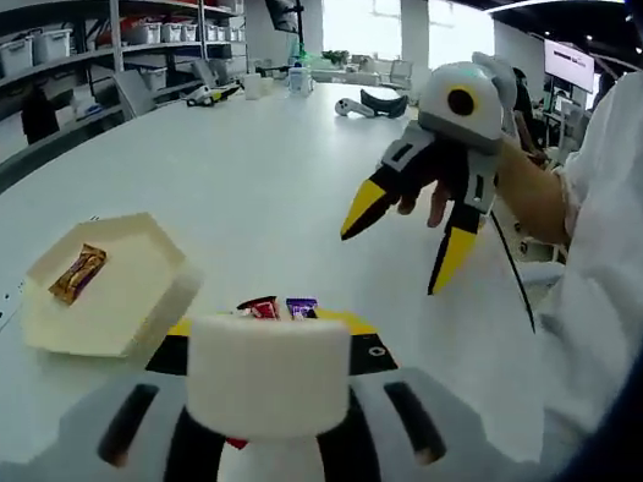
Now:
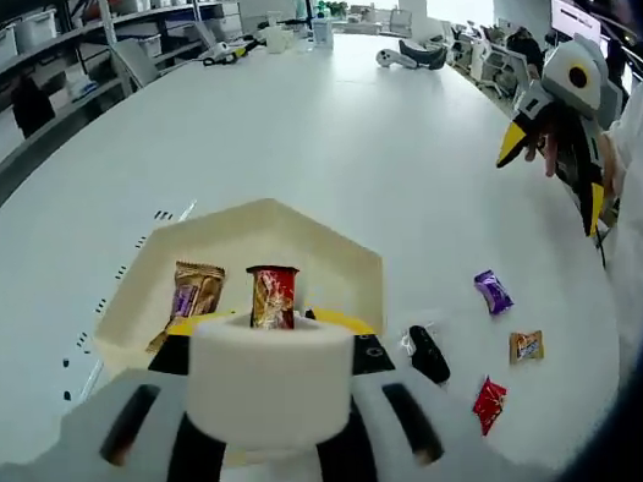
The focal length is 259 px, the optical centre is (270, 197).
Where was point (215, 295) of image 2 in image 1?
[96, 266]
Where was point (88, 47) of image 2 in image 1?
[99, 69]
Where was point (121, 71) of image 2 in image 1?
[122, 99]
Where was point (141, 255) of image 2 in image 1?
[66, 235]
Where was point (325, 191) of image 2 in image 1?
[203, 216]
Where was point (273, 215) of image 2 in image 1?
[147, 224]
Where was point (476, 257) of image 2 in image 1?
[308, 284]
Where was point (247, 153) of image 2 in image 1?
[169, 184]
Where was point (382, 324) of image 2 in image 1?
[162, 300]
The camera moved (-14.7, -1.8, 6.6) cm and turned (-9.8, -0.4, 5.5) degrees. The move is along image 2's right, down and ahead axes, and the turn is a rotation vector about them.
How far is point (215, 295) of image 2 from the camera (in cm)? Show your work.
Same point in image 1: (96, 266)
Lens distortion: too large to triangulate
Depth by eye ≈ 18.1 cm
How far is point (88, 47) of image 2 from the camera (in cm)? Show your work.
Same point in image 1: (99, 69)
Lens distortion: too large to triangulate
Depth by eye ≈ 169.2 cm
